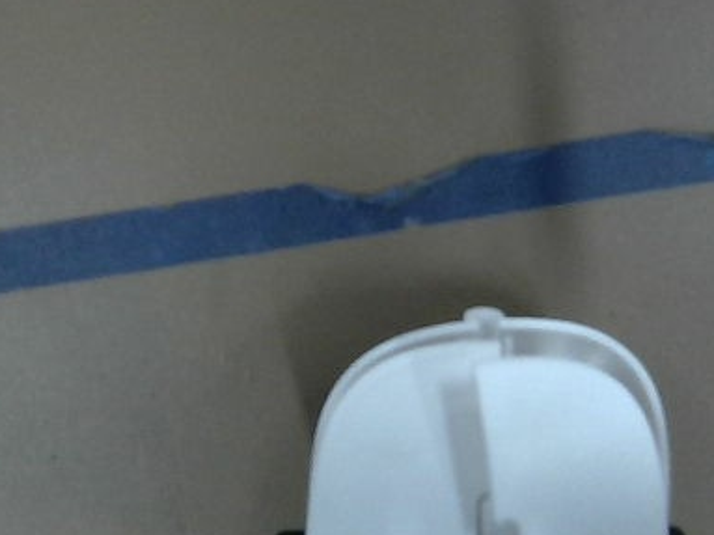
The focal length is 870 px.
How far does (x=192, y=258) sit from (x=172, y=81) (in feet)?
0.091

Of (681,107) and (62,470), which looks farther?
(62,470)

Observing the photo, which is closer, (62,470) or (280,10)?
(280,10)

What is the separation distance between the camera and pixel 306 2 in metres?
0.126

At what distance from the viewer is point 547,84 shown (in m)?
0.130

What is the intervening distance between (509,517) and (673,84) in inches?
2.76

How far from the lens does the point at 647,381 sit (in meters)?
0.146

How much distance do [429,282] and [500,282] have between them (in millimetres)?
12

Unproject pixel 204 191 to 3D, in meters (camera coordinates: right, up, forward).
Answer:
(-0.024, 0.012, 0.136)

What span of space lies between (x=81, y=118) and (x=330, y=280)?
45 mm

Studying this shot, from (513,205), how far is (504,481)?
0.043 meters

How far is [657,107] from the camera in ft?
0.431

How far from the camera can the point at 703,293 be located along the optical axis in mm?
142

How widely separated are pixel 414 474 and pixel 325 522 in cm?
1.5

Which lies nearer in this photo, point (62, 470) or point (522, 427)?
point (522, 427)

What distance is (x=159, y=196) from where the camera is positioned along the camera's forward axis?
0.136 meters

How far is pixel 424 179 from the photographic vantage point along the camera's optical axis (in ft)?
0.444

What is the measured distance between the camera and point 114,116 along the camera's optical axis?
0.431 feet

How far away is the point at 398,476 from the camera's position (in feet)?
0.416

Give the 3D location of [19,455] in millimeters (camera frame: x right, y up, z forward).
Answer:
(-57, -32, 151)

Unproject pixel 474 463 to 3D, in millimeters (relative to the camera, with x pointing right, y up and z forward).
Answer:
(17, -29, 126)
